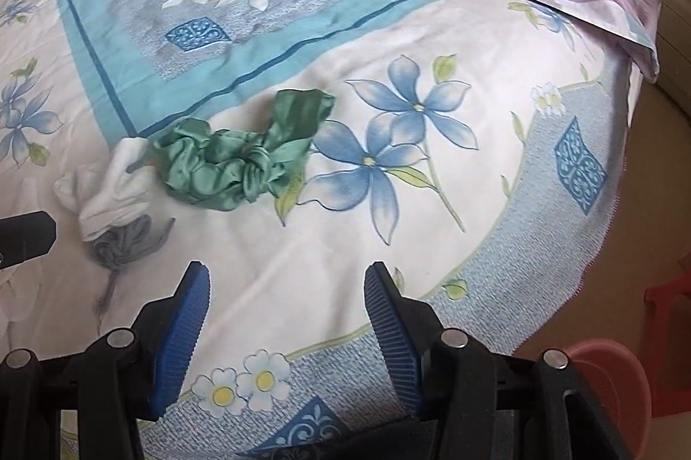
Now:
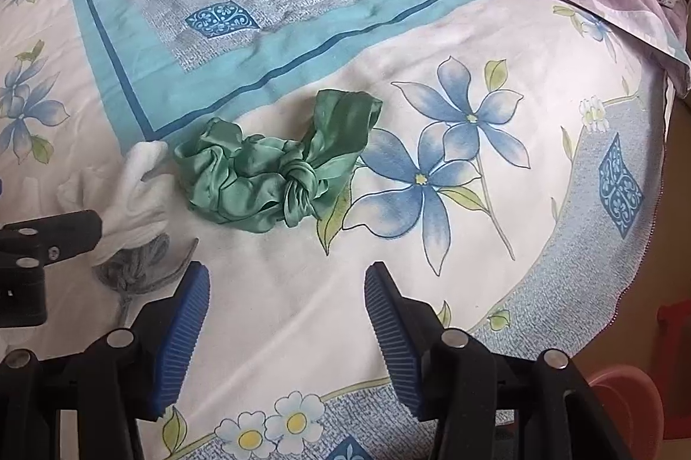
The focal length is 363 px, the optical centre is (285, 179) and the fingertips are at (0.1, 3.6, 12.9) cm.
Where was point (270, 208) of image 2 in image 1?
[234, 187]
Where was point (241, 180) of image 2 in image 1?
[209, 165]
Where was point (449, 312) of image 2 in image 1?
[401, 278]
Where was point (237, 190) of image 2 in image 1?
[206, 173]
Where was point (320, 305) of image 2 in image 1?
[280, 270]
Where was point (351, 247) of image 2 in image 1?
[305, 220]
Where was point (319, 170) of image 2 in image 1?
[274, 153]
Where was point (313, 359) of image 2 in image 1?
[276, 319]
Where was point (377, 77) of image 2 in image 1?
[333, 77]
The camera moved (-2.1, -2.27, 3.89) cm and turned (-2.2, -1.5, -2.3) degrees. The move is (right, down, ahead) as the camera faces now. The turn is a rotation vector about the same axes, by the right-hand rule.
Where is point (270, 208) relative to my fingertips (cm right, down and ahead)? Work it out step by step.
Match in image 1: (234, 187)
Lens distortion: small
With the camera's turn undone = (234, 187) rotated by (2.2, 1.5, 2.3) degrees = (244, 171)
Disparity in y = 171 − 208 = -37 px
Pixels from centre = 171 − 179 = -8 px
Depth = (focal length × move down − pixels from centre × move ahead) / disparity = (363 × (-2.27) − (-8) × 3.89) / (-37) = (-824.01 − (-31.12)) / (-37) = -792.89 / (-37) = 21.4 cm
Right of the camera = (x − centre x) × depth / focal length = (270 − 285) × 21.4 / 363 = -0.9 cm
Down from the camera = (y − centre y) × depth / focal length = (208 − 179) × 21.4 / 363 = 1.7 cm
From the fingertips = (right, down, depth) − fingertips = (-0.9, 1.7, 21.4) − (0.1, 3.6, 12.9) = (-1.0, -1.9, 8.5) cm
Would the fingertips close on that exact spot? no
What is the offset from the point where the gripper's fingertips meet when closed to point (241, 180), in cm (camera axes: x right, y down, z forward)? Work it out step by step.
Match in image 1: (209, 165)
Lens distortion: small
With the camera's turn undone = (209, 165) rotated by (2.2, 1.5, 2.3) degrees = (220, 148)
Disparity in y = 148 − 180 = -32 px
Pixels from centre = 148 − 179 = -31 px
Depth = (focal length × move down − pixels from centre × move ahead) / disparity = (363 × (-2.27) − (-31) × 3.89) / (-32) = (-824.01 − (-120.59)) / (-32) = -703.42 / (-32) = 22.0 cm
Right of the camera = (x − centre x) × depth / focal length = (241 − 285) × 22.0 / 363 = -2.7 cm
Down from the camera = (y − centre y) × depth / focal length = (180 − 179) × 22.0 / 363 = 0.1 cm
From the fingertips = (right, down, depth) − fingertips = (-2.7, 0.1, 22.0) − (0.1, 3.6, 12.9) = (-2.8, -3.5, 9.1) cm
Would the fingertips close on that exact spot? no
